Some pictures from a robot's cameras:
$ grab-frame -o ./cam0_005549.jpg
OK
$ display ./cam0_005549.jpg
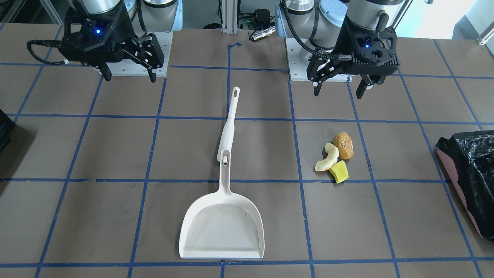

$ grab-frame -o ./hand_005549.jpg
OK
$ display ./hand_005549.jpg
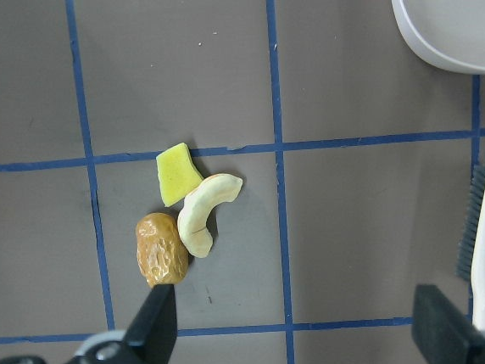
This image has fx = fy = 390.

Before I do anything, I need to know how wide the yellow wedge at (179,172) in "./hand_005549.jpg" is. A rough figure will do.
About 49 millimetres
